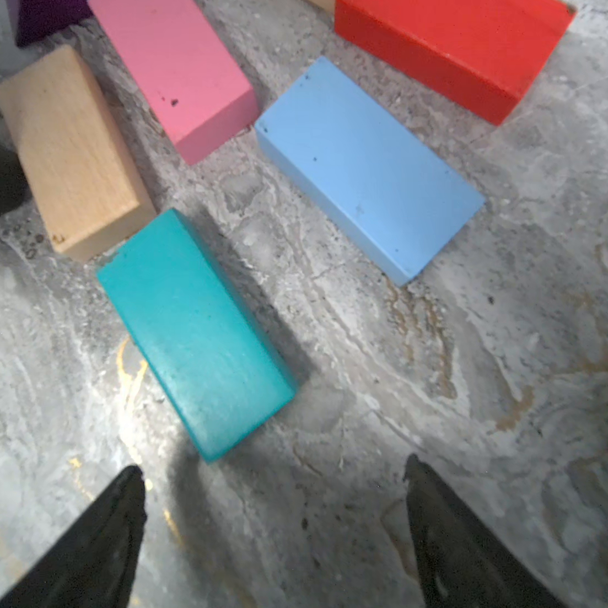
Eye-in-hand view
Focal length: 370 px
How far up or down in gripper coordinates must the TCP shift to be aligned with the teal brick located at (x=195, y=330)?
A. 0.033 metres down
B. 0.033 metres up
B. 0.033 metres up
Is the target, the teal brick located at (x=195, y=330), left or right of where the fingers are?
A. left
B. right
A. left
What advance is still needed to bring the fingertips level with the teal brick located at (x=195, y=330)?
0.018 metres.
